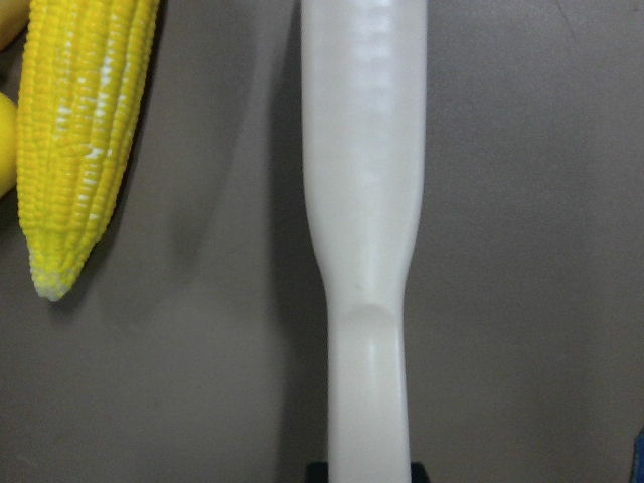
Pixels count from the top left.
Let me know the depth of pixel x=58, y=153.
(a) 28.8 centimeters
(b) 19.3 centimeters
(b) 19.3 centimeters
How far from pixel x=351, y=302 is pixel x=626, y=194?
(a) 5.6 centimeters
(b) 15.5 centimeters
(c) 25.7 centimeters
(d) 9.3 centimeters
(b) 15.5 centimeters
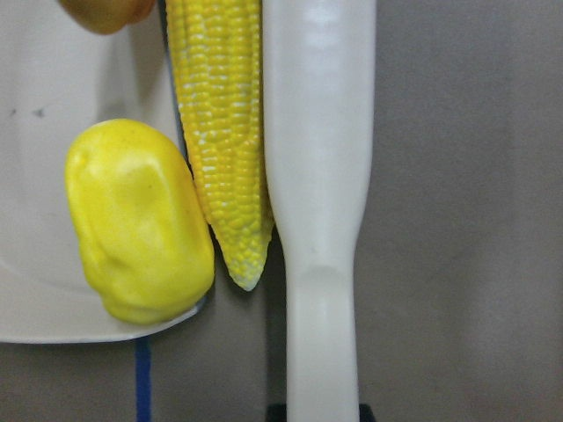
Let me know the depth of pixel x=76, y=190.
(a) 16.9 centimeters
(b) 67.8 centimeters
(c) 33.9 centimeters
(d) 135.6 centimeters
(a) 16.9 centimeters
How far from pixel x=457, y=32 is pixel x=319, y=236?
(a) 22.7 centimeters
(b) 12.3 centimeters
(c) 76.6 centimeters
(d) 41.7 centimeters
(b) 12.3 centimeters
